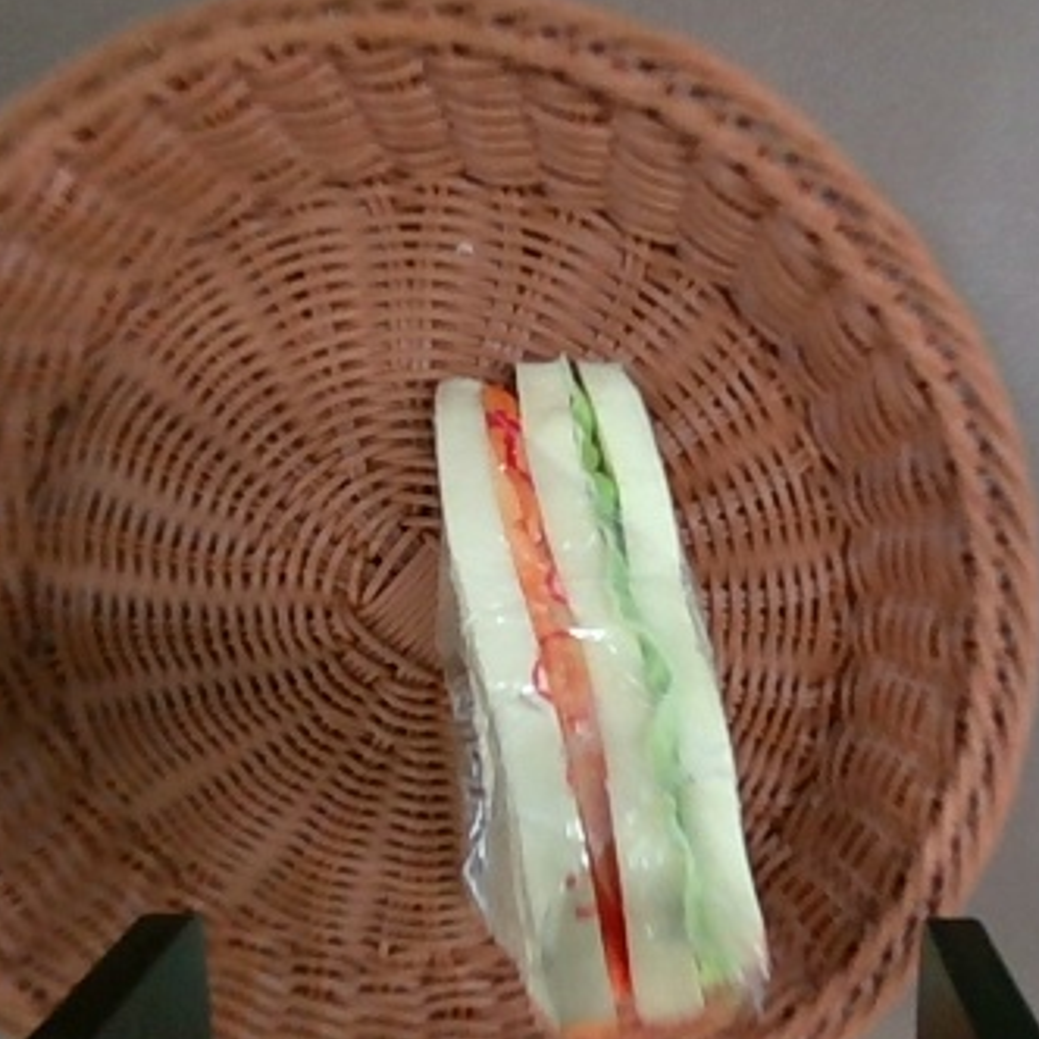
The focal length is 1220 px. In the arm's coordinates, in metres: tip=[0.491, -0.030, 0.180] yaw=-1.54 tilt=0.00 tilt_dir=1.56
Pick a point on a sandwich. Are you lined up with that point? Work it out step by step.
Sandwich: pixel (593, 699)
Going straight down, the gripper lands at: (598, 756)
Error right in the image ≈ -0.001 m
Error up in the image ≈ 0.009 m
Image right, in the arm's axes = (cos(yaw), sin(yaw)) = (cos(-1.54), sin(-1.54)) = (0.031, -1.000)
Image up, in the arm's axes = (-sin(yaw), cos(yaw)) = (1.000, 0.031)
Move = error right × image right + error up × image up = -0.001 × (0.031, -1.000) + 0.009 × (1.000, 0.031) = (0.009, 0.001) m
Goal = tip + move = (0.491, -0.030) + (0.009, 0.001) = (0.500, -0.029) m
Length of the move = √(0.009² + 0.001²) = 0.009 m
Lined up (within 0.02 m)? 0.009 < 0.02, so yes
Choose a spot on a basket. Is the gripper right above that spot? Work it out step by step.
Basket: pixel (64, 596)
Going straight down, the gripper lands at: (598, 756)
Error right in the image ≈ -0.147 m
Error up in the image ≈ 0.015 m
Image right, in the arm's axes = (cos(yaw), sin(yaw)) = (cos(-1.54), sin(-1.54)) = (0.031, -1.000)
Image up, in the arm's axes = (-sin(yaw), cos(yaw)) = (1.000, 0.031)
Move = error right × image right + error up × image up = -0.147 × (0.031, -1.000) + 0.015 × (1.000, 0.031) = (0.010, 0.147) m
Goal = tip + move = (0.491, -0.030) + (0.010, 0.147) = (0.501, 0.117) m
Length of the move = √(0.010² + 0.147²) = 0.147 m
Lined up (within 0.02 m)? 0.147 ≥ 0.02, so no
